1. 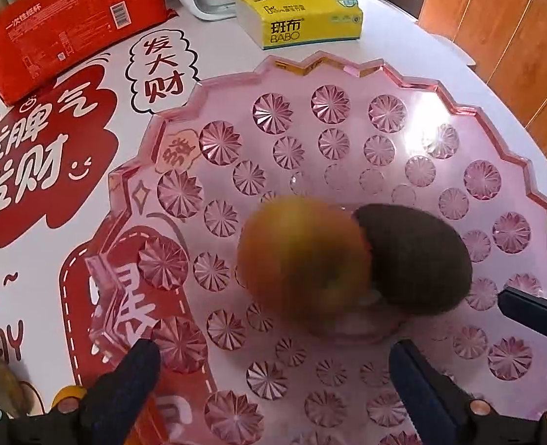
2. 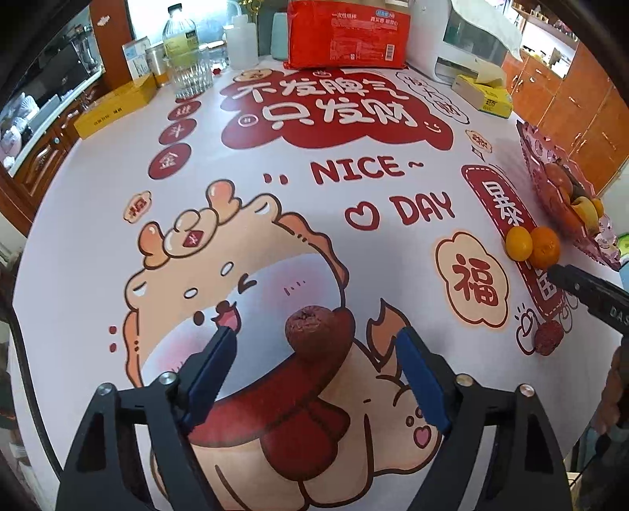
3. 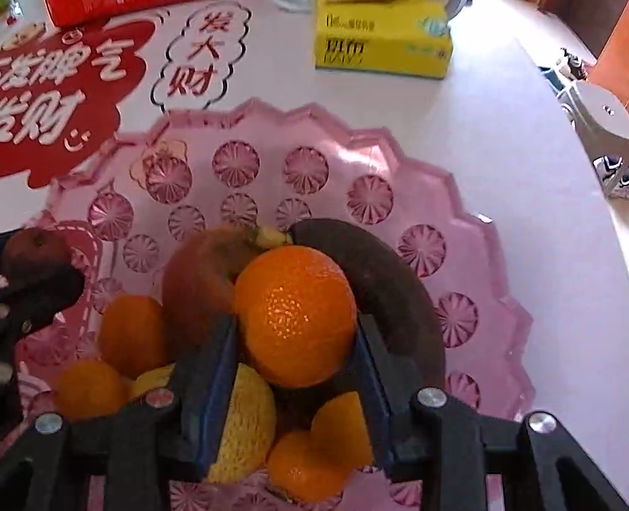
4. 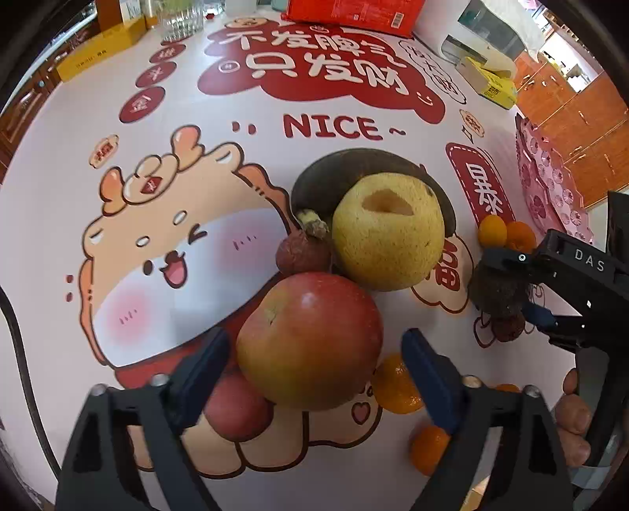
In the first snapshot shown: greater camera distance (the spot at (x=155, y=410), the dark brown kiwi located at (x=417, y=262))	the dark brown kiwi located at (x=417, y=262)
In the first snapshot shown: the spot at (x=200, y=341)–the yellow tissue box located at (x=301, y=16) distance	33.5 cm
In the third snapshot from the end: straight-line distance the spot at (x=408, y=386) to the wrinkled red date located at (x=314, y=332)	7.7 cm
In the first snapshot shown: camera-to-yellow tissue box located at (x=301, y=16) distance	28.4 cm
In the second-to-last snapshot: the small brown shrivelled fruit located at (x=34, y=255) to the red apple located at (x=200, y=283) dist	7.8 cm
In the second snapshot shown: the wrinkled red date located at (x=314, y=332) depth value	12.1 cm
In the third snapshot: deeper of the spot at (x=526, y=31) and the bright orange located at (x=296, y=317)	the spot at (x=526, y=31)
